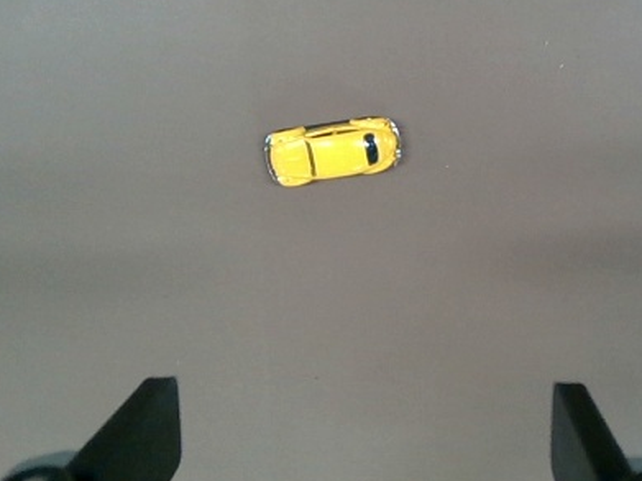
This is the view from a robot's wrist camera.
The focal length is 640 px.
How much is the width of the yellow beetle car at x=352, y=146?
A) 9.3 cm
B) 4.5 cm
B
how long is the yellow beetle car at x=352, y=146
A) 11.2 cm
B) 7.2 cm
A
